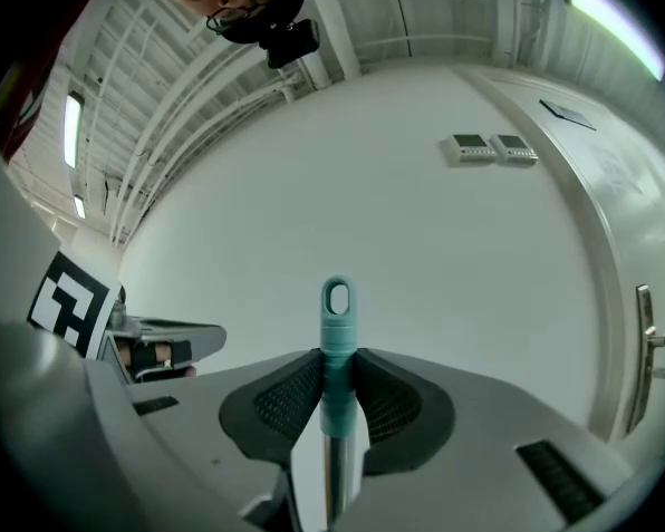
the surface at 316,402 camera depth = 9.7 centimeters
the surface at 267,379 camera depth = 6.3 centimeters
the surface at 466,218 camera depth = 22.5 centimeters
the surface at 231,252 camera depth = 40.8 centimeters
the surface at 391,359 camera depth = 8.3 centimeters
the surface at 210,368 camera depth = 31.8 centimeters
